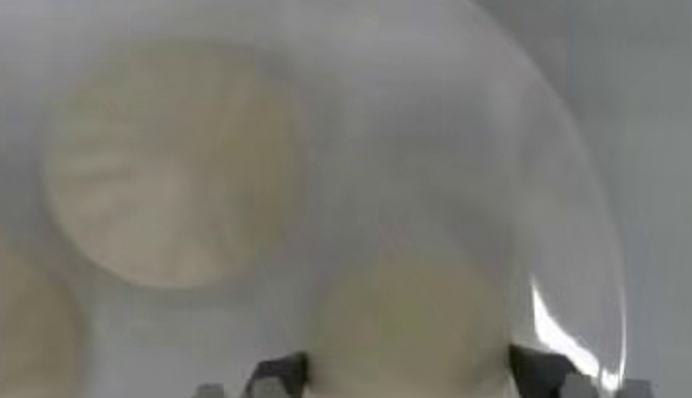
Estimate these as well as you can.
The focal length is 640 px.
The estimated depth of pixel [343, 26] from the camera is 22.5 centimetres.
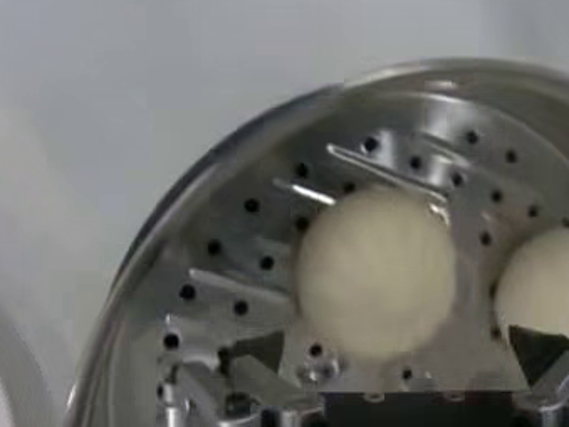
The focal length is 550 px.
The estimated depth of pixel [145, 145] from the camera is 39.1 centimetres.
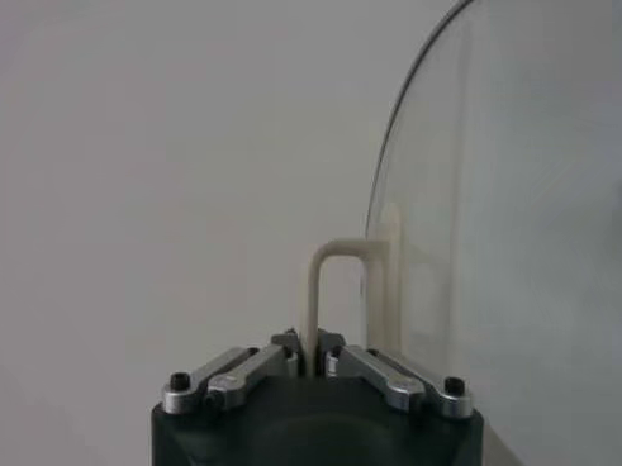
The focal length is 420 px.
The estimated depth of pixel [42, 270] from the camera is 54.2 centimetres.
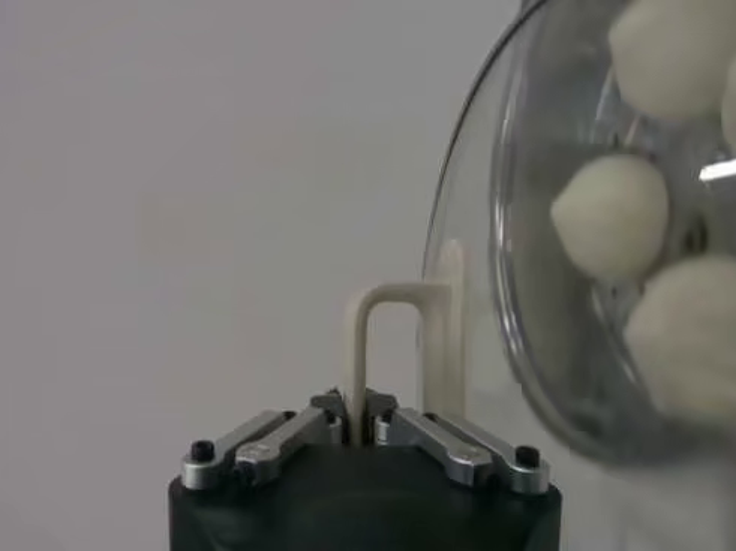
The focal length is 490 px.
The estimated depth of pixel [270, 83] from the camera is 54.6 centimetres.
